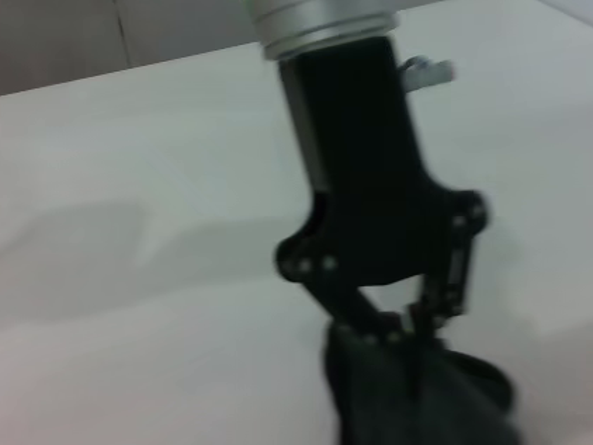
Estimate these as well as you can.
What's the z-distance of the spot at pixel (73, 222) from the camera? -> Approximately 57.6 cm.
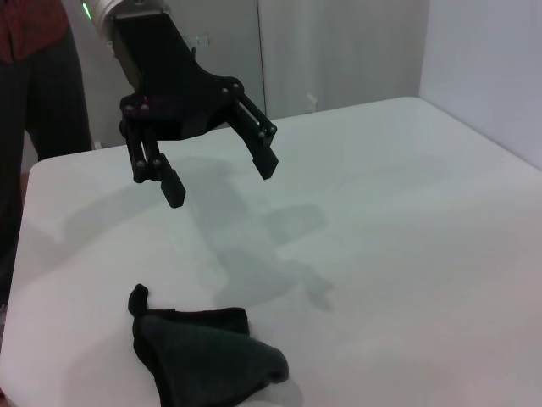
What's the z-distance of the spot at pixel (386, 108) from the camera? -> Approximately 80.0 cm.
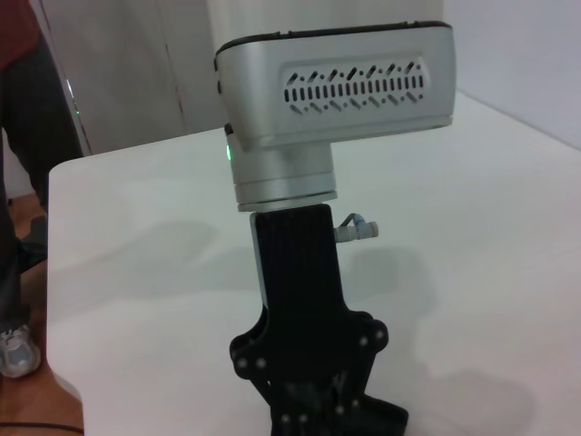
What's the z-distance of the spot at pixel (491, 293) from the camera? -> Approximately 46.1 cm.
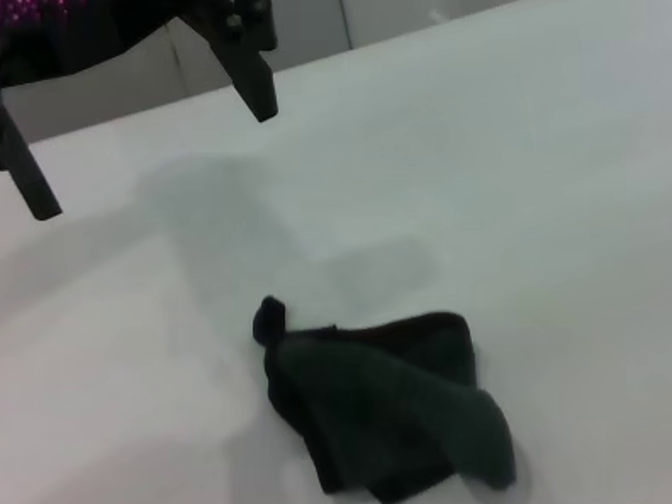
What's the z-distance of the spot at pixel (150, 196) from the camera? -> Approximately 65.7 cm.
